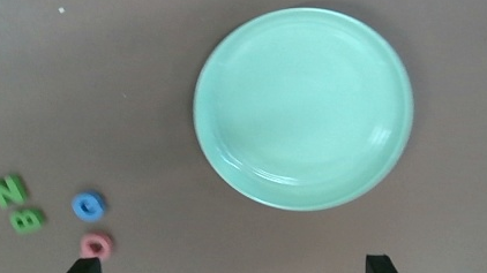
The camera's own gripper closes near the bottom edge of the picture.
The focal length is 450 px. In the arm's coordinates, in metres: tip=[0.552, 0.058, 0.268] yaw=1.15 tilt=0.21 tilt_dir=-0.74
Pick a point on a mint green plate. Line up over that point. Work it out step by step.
Mint green plate: at (302, 95)
Where the gripper would land: (267, 76)
Offset right in the image: about 0.033 m
Offset up in the image: about -0.018 m
Image right, in the arm's axes = (cos(yaw), sin(yaw)) = (cos(1.15), sin(1.15)) = (0.408, 0.913)
Image up, in the arm's axes = (-sin(yaw), cos(yaw)) = (-0.913, 0.408)
Move = offset right * image right + offset up * image up = 0.033 * (0.408, 0.913) + (-0.018) * (-0.913, 0.408) = (0.030, 0.023) m
Target = tip + move = (0.552, 0.058) + (0.030, 0.023) = (0.582, 0.081) m
Length of the move = sqrt(0.030^2 + 0.023^2) = 0.038 m
Lined up before moving (within 0.02 m)? 0.038 >= 0.02, so no
